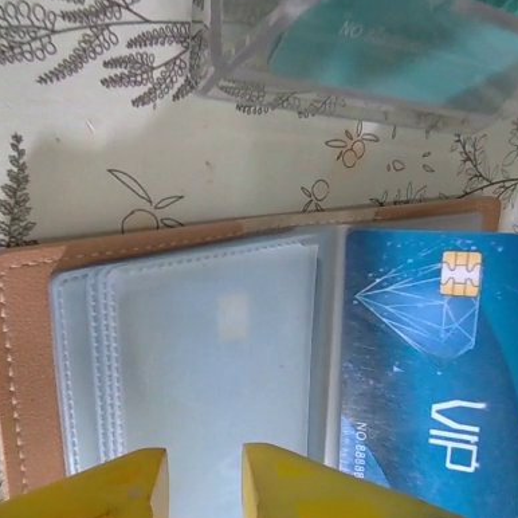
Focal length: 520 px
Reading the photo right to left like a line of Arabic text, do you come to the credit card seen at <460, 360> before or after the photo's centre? before
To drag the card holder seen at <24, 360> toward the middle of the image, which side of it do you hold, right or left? right
